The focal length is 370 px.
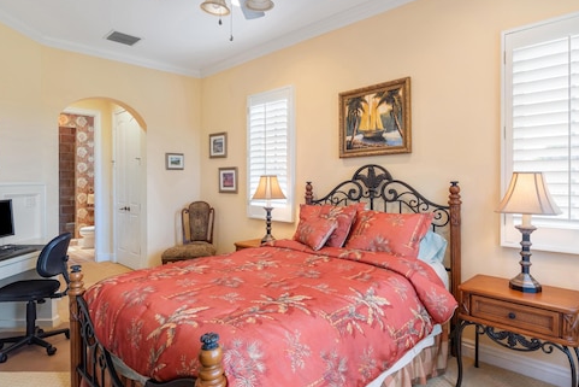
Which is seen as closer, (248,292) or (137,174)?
(248,292)

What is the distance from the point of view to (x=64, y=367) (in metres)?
2.99

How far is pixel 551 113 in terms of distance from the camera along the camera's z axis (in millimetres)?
2455

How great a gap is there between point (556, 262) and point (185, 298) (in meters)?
2.41

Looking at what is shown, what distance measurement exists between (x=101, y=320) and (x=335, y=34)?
324cm

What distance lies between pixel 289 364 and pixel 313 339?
176 mm

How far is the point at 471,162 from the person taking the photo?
287cm

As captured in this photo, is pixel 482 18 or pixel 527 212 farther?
pixel 482 18

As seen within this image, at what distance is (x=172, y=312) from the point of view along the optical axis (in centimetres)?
177

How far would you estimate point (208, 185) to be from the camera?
18.1 ft

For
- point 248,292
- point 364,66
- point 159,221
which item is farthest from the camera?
point 159,221

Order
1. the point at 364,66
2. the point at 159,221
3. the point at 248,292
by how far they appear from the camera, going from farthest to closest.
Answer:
the point at 159,221
the point at 364,66
the point at 248,292

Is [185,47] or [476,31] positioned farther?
[185,47]

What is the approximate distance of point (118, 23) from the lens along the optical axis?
12.8 feet

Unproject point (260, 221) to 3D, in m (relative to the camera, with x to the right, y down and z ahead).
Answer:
(-0.35, 0.34, 4.68)

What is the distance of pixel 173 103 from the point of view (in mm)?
5386

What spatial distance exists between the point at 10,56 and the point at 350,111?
11.2 ft

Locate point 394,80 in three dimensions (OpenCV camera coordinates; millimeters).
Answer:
(948, -1023, 3308)

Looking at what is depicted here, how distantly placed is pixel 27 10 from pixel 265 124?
257cm

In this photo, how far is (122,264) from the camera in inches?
241

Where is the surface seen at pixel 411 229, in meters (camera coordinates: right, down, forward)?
(0.91, 0.27, 2.77)

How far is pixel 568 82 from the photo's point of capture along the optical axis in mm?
2386

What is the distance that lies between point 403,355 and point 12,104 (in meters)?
4.21
